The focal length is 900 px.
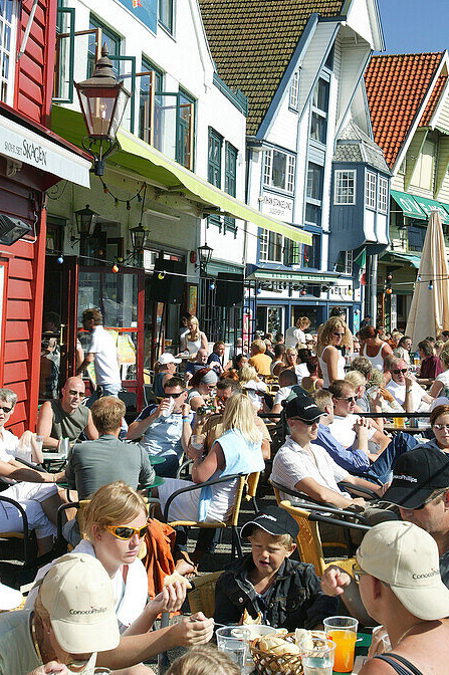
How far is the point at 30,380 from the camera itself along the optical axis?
979 centimetres

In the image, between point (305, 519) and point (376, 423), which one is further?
point (376, 423)

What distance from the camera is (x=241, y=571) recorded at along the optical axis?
179 inches

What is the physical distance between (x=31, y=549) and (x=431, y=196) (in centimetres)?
3396

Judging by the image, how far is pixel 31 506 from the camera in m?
6.85

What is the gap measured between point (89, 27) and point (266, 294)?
44.9ft

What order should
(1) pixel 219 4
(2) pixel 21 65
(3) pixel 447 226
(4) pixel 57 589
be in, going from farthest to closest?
(3) pixel 447 226, (1) pixel 219 4, (2) pixel 21 65, (4) pixel 57 589

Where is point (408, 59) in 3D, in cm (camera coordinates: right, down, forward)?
(749, -1129, 3589)

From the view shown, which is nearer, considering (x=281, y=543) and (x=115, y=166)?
(x=281, y=543)

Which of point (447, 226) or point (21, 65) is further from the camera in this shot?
point (447, 226)

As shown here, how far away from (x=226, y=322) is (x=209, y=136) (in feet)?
15.5

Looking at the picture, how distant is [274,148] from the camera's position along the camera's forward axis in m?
25.5

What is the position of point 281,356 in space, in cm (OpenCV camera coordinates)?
(89, 28, 1406)

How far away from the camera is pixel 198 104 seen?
62.1 ft

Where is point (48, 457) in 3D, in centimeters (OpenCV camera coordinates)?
(-159, 108, 824)

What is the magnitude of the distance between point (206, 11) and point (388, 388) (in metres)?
19.0

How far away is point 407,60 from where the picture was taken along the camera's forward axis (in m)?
35.9

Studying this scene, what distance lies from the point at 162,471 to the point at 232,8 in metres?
22.4

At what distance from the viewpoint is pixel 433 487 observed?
4394mm

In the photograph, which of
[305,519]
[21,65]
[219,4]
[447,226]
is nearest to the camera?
[305,519]

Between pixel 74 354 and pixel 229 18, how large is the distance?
1871 cm

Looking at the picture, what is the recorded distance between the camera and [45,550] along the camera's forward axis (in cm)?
699

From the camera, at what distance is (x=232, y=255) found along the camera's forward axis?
22.6m
